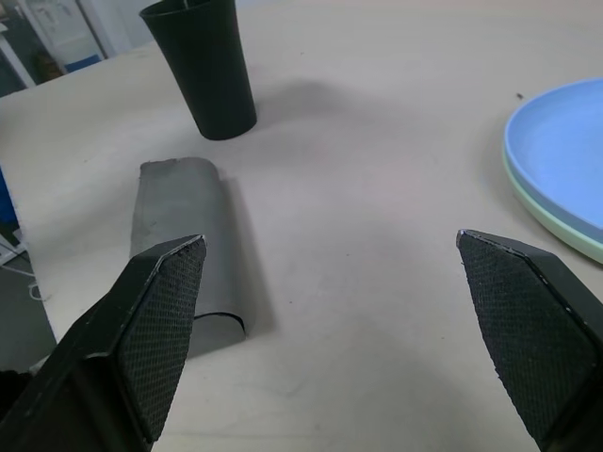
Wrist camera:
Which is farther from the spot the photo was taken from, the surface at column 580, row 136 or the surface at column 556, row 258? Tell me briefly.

Farther: the surface at column 580, row 136

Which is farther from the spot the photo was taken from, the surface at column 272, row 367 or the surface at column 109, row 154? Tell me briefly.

Farther: the surface at column 109, row 154

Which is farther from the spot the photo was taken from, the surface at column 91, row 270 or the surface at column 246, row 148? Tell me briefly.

Farther: the surface at column 246, row 148

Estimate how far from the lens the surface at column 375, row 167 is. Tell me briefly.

Roughly 27.6 centimetres.

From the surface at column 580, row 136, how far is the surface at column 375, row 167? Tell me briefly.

Looks like 13.1 centimetres.

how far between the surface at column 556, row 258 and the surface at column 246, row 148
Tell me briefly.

approx 29.5 centimetres

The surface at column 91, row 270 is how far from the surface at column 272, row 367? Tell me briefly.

Just about 16.3 centimetres.

